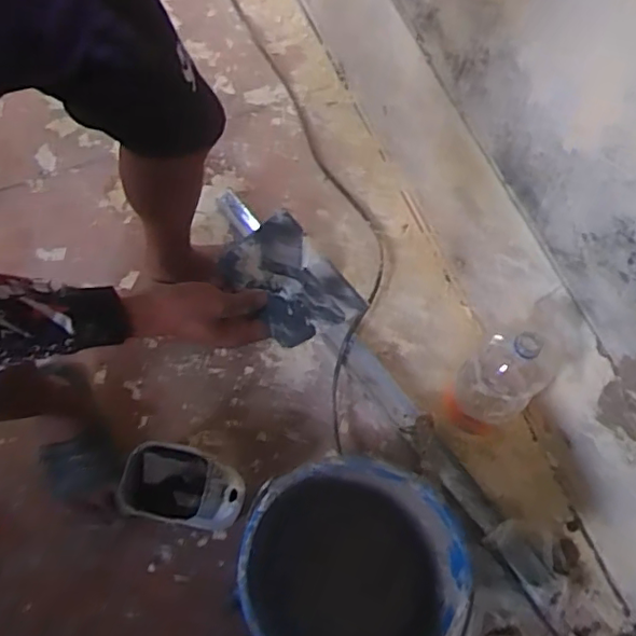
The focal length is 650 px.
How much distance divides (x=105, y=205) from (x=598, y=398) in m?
0.907

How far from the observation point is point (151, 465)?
3.100 ft

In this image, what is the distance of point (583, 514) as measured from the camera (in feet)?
3.232

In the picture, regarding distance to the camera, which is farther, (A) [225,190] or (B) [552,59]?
(A) [225,190]

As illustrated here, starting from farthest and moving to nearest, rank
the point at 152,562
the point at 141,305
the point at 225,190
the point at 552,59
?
the point at 225,190
the point at 152,562
the point at 552,59
the point at 141,305

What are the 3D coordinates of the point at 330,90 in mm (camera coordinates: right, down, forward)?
(25, -452, 1286)

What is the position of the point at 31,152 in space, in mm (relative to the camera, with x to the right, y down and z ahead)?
(-553, -320, 1253)

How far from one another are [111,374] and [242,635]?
47.0 centimetres

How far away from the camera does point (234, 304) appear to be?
0.616 meters

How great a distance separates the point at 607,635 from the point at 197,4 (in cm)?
138.2

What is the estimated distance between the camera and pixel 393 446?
1.015 meters

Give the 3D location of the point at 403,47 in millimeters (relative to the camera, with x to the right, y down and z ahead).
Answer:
(133, -418, 1004)

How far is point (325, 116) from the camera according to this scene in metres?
1.268

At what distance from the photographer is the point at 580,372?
2.794 feet

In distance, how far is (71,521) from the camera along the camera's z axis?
100.2 centimetres

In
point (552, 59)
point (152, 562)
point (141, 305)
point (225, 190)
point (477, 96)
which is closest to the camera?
point (141, 305)

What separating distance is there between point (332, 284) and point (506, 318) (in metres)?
0.422

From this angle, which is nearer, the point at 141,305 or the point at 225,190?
the point at 141,305

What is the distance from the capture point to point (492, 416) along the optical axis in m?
0.875

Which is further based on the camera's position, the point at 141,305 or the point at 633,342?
the point at 633,342

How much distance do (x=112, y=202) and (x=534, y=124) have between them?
786mm

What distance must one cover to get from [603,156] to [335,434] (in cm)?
58.3

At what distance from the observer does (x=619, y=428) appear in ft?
2.677
